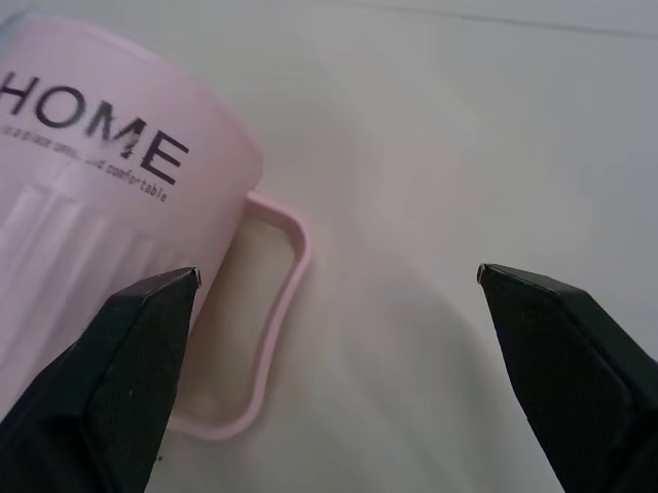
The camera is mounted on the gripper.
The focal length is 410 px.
**Depth-wise, the point at (168,197) or the point at (568,443): which comes first? Use a full sentence.**
Between the point at (168,197) and the point at (568,443), the one closer to the camera is the point at (568,443).

**In the actual world, the point at (404,282) is how far from the point at (568,443)? Use a full sentence.**
The estimated distance from the point at (568,443) to the point at (404,282) is 6.9 cm.

**Who's closer to the camera, the point at (404,282) or the point at (147,254)? Use a full sentence.**
Weighing the point at (404,282) against the point at (147,254) for camera distance, the nearer is the point at (147,254).

**What depth would a depth sensor at the camera report for the point at (112,165)? Use a full sentence.**
From the lens, the point at (112,165) is about 9.5 cm away.

